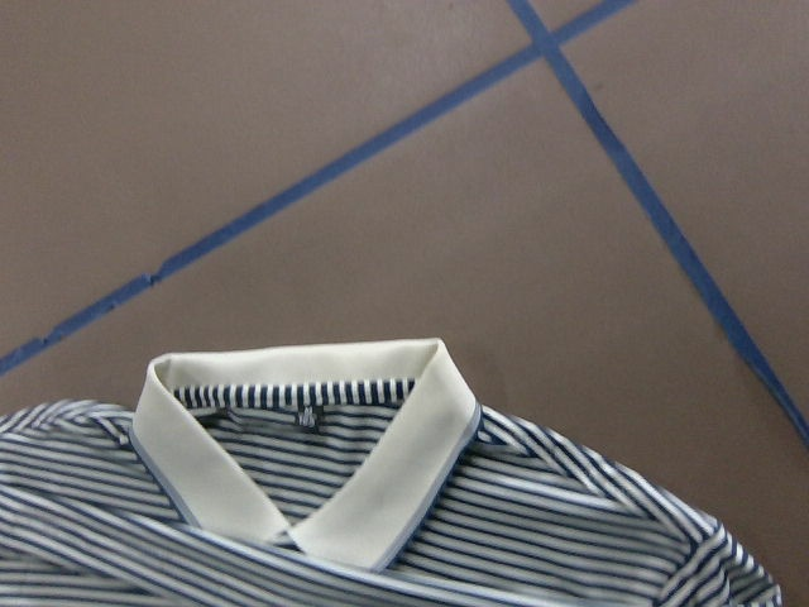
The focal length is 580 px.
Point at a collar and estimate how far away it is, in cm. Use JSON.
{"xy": [360, 527], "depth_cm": 30.4}
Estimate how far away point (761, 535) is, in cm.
27.3
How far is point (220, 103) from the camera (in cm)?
36.2
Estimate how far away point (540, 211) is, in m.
0.32
